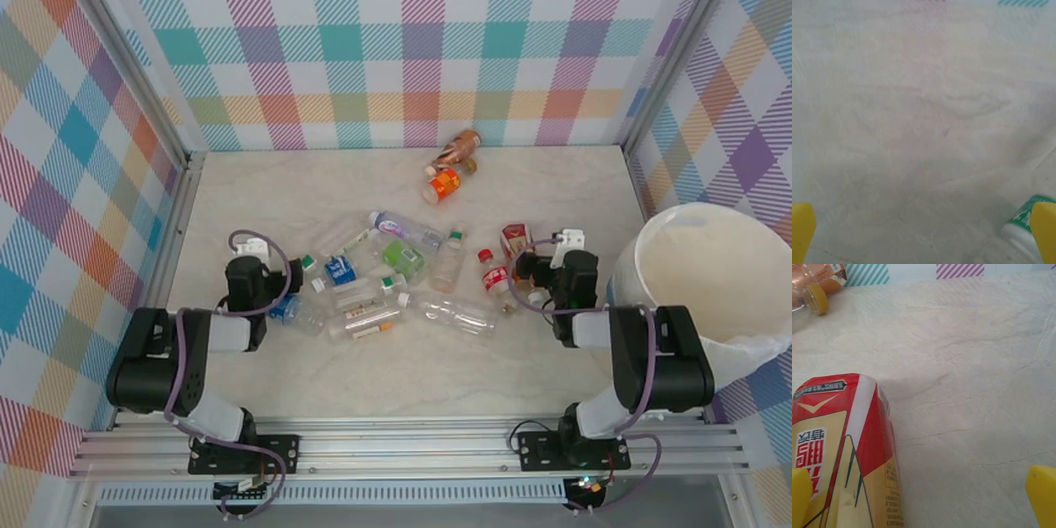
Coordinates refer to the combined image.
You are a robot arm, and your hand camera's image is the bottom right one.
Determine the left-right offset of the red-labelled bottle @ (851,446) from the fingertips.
3.5 centimeters to the left.
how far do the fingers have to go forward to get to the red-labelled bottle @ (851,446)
~2.3 centimeters.
